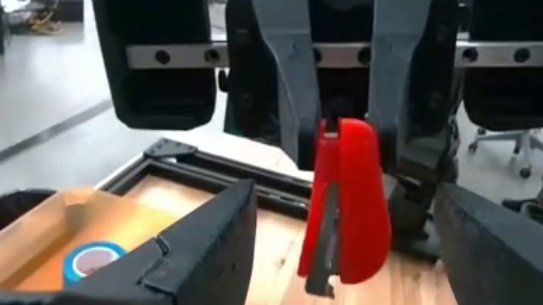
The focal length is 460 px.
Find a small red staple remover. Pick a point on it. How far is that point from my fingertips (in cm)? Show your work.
Where the fingertips would meet: at (351, 212), depth ≈ 11.0 cm
Small red staple remover: at (344, 248), depth ≈ 10.9 cm
Forward = object depth − fingertip depth = 10.9 − 11.0 = -0.1 cm
Right of the fingertips ≈ -0.2 cm
Down from the fingertips ≈ 0.9 cm
Straight-line distance = √(forward² + right² + down²) = √((-0.1)² + (-0.2)² + 0.9²) = 0.9 cm
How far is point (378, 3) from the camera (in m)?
0.153
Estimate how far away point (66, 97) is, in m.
2.717
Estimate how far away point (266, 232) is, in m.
0.577
